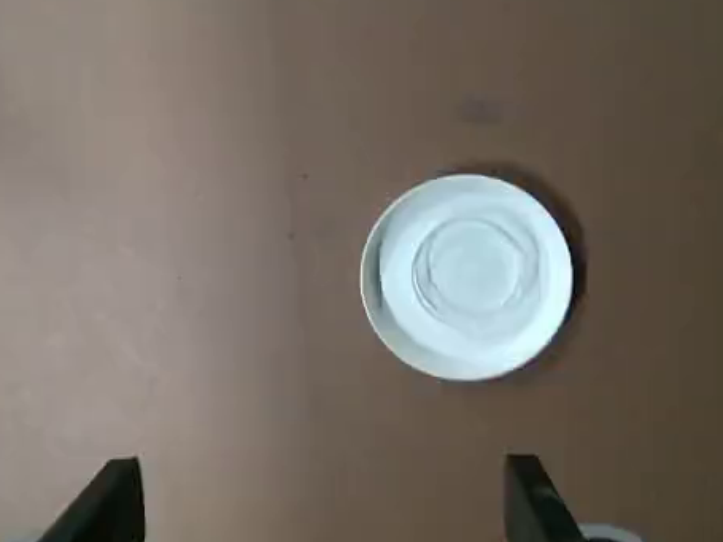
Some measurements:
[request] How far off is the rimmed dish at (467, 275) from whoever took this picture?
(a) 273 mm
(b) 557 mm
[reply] b
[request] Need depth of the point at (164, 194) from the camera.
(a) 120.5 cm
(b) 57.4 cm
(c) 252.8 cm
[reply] b
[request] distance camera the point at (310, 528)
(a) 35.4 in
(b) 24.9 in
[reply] b
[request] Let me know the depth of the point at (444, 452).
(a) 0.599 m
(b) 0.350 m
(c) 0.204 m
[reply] a
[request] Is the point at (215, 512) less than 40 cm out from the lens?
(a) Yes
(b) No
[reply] b
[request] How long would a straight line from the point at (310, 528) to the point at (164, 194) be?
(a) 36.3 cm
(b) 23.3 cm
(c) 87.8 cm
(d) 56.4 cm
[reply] a
